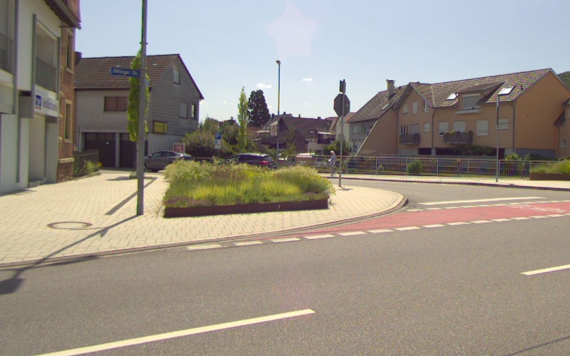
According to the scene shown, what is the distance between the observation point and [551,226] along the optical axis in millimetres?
9369

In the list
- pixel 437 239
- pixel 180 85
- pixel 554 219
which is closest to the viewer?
pixel 437 239

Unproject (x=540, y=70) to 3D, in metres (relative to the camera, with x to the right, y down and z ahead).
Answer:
(25.29, -10.28, 44.94)

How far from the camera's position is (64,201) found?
12152mm

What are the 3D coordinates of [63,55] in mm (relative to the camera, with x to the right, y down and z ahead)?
(-9188, -4923, 19969)

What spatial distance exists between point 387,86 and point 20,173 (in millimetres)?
57160

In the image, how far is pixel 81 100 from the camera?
136 feet

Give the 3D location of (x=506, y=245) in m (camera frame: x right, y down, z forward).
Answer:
(3.59, 1.05, 7.50)

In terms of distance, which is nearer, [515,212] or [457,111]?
[515,212]

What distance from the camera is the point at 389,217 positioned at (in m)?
10.4

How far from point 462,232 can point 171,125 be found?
3685 centimetres

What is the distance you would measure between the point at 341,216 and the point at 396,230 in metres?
1.75

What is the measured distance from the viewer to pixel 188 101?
45.1 metres

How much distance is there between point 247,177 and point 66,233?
230 inches

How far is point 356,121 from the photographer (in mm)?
69488

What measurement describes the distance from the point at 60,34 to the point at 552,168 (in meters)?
25.0

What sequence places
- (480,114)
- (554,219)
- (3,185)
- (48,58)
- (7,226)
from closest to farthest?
1. (7,226)
2. (554,219)
3. (3,185)
4. (48,58)
5. (480,114)

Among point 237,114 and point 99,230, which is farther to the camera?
point 237,114

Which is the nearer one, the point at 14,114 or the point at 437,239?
the point at 437,239

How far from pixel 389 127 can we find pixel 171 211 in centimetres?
5455

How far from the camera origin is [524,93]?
44783 millimetres

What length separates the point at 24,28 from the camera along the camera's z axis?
14.9 m

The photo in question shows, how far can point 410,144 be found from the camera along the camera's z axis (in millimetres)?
58122
